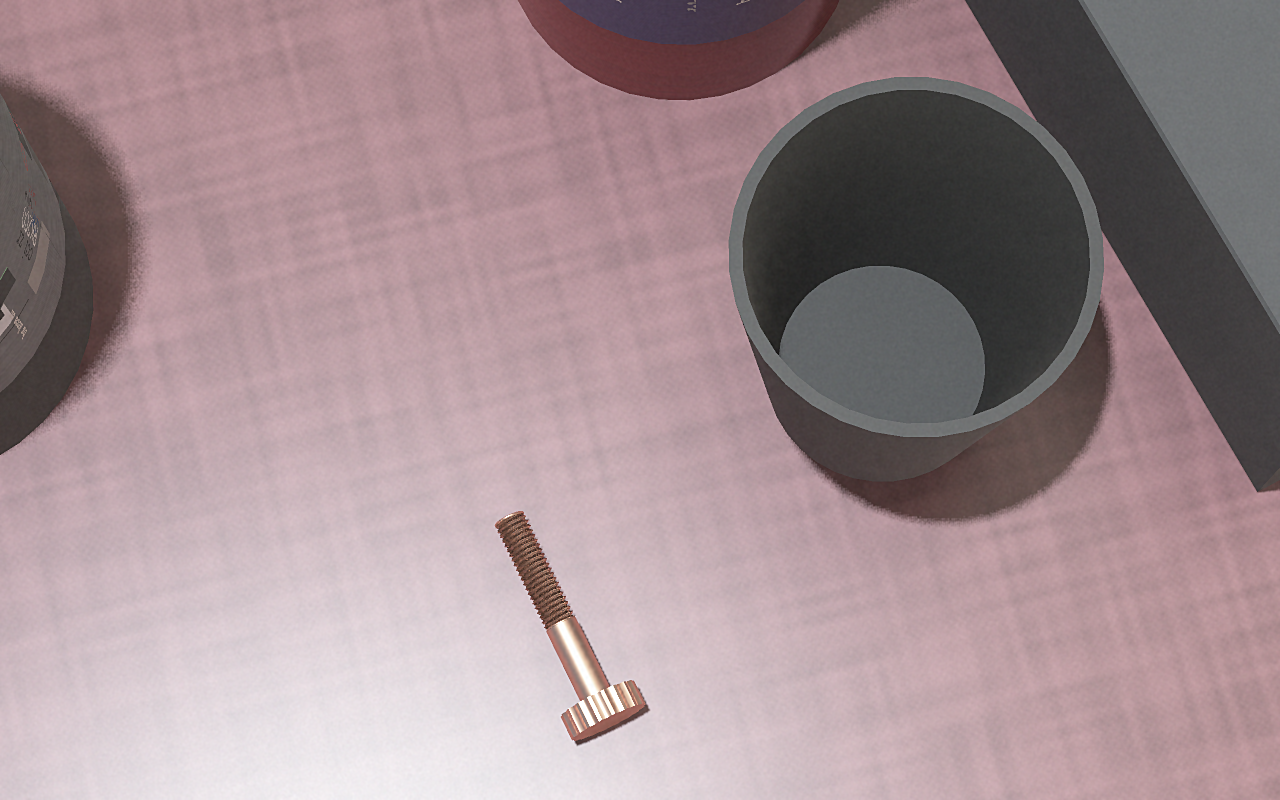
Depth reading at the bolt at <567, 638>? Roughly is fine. roughly 740 mm
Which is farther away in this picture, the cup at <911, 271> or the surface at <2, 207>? the cup at <911, 271>
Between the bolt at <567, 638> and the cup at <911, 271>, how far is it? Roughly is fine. roughly 125 mm
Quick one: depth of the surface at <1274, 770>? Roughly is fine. roughly 746 mm
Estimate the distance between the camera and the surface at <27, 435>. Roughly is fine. roughly 764 mm
